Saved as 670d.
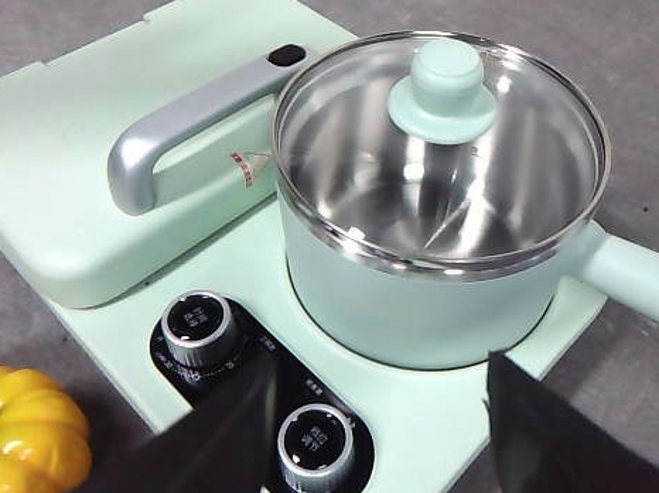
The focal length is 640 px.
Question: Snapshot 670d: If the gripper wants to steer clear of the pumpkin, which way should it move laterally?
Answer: right

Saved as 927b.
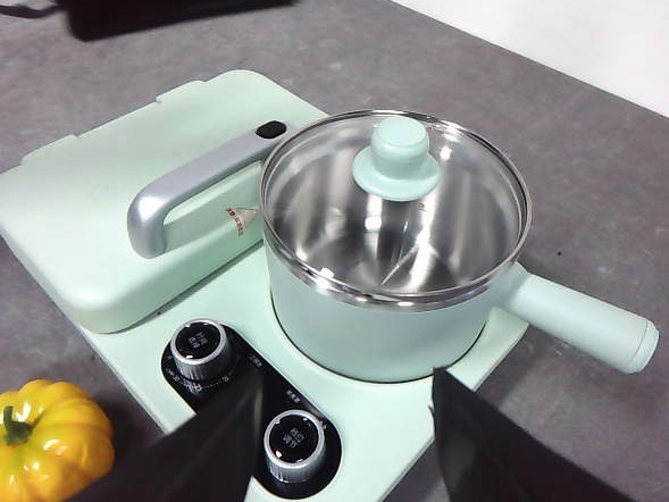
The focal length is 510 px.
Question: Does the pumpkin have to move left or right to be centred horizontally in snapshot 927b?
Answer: right

